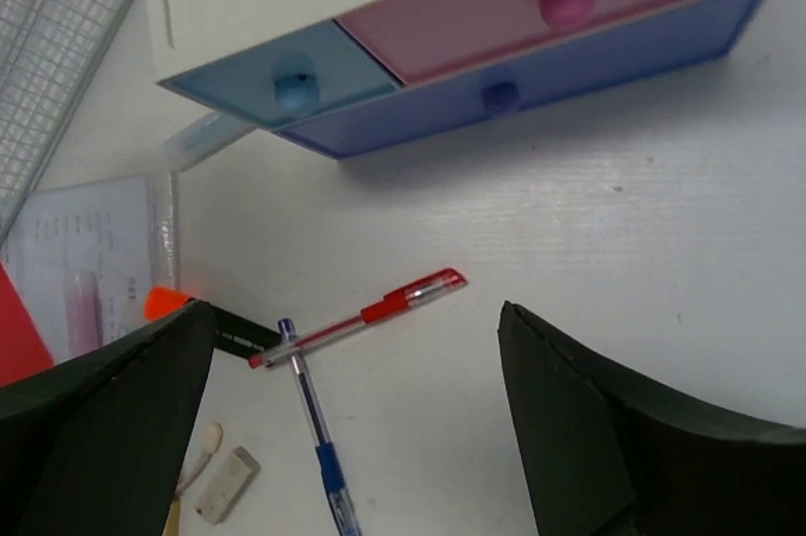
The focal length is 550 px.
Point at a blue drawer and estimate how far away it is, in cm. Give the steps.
Location: (700, 32)
Endpoints: (310, 148), (749, 17)
Size in pixels = sqrt((749 - 310)^2 + (148 - 17)^2) = 458 px
Physical size: about 22.5 cm
Depth = focal length * physical size / size in pixels = 550 * 22.5 / 458 = 27.0 cm
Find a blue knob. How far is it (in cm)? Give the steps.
Location: (296, 91)
Endpoints: (275, 95), (319, 95)
Size in pixels = 319 - 275 = 44 px
Physical size: about 1.8 cm
Depth = focal length * physical size / size in pixels = 550 * 1.8 / 44 = 22.5 cm
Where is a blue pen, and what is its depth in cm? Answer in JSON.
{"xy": [333, 479], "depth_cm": 34.3}
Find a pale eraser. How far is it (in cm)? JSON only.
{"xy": [240, 468], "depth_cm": 36.4}
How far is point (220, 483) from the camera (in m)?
0.37
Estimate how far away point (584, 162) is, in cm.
30.3
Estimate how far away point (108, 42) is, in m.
0.44
